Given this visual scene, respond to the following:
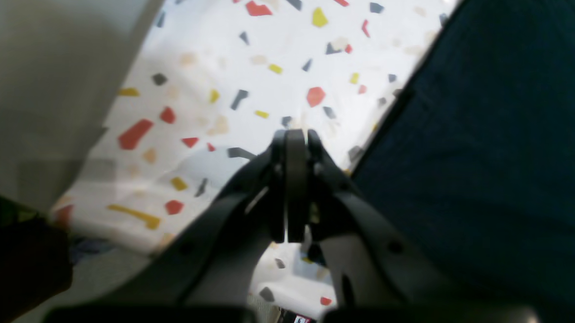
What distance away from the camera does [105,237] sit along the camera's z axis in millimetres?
147

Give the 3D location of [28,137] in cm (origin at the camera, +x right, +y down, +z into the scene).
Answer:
(-15.0, -1.4, 15.5)

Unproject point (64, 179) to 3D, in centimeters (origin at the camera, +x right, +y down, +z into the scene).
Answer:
(-13.3, 1.1, 15.9)

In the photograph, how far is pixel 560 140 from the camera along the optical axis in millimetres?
199

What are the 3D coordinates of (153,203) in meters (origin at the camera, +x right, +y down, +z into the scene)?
(-0.079, 0.025, 0.157)

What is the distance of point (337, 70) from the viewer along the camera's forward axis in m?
0.177

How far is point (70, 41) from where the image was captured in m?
0.155

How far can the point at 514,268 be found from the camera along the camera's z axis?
20.2cm

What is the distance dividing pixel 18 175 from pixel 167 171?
0.084m

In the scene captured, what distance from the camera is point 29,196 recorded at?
0.514 ft

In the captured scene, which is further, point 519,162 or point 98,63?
point 519,162

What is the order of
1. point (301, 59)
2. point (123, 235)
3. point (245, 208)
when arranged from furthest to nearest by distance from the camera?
point (301, 59) → point (123, 235) → point (245, 208)

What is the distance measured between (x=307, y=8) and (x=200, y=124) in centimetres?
10.2

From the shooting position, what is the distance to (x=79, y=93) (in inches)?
6.19

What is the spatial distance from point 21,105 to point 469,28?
0.293m

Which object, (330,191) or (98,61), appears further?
(98,61)

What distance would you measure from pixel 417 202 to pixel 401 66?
0.321 feet

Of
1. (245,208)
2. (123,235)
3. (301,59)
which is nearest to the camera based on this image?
(245,208)

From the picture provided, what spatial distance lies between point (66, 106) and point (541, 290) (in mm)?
367

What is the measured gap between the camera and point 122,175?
155 millimetres

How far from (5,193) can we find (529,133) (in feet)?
1.163

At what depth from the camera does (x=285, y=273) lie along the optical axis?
17.1cm

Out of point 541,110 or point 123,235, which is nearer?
point 123,235
